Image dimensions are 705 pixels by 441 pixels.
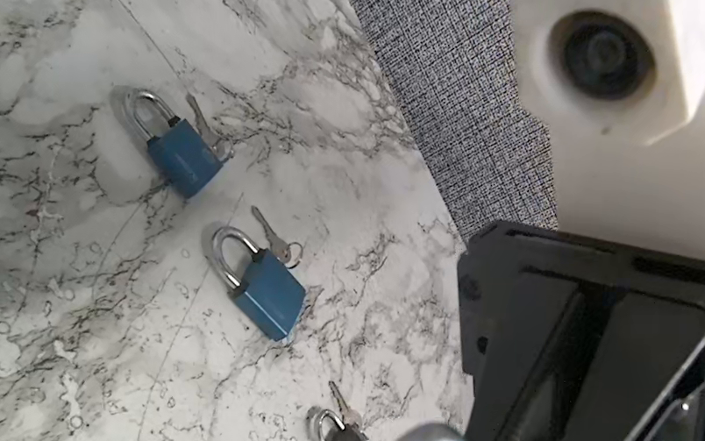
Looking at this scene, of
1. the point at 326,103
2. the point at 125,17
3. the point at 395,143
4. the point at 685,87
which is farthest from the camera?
the point at 395,143

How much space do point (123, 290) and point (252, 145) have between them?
166mm

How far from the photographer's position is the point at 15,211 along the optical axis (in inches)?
11.42

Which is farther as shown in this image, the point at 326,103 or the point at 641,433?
the point at 326,103

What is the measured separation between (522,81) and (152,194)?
278 mm

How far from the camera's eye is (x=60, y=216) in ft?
1.00

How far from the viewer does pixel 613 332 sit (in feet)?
0.41

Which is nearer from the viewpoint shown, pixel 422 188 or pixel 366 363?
pixel 366 363

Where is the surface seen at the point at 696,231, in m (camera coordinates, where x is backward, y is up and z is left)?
(-0.137, -0.003, -0.086)

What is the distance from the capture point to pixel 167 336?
0.32 metres

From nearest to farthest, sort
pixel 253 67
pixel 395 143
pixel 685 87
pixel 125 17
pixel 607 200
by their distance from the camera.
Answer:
pixel 685 87, pixel 607 200, pixel 125 17, pixel 253 67, pixel 395 143

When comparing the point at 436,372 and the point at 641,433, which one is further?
the point at 436,372

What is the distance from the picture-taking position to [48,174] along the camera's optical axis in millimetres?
310

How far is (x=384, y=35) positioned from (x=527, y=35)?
2.200 ft

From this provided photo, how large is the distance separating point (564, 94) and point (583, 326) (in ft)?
0.18

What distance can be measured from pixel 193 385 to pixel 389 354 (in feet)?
0.64

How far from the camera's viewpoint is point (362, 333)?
46.0 centimetres

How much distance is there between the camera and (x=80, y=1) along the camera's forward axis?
376mm

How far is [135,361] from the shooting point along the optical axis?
11.88 inches

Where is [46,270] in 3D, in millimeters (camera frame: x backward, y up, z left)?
(-288, -24, 136)

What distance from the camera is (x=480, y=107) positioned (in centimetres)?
72.5

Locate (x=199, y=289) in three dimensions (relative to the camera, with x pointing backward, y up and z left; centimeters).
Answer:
(-35.3, -4.0, 8.5)
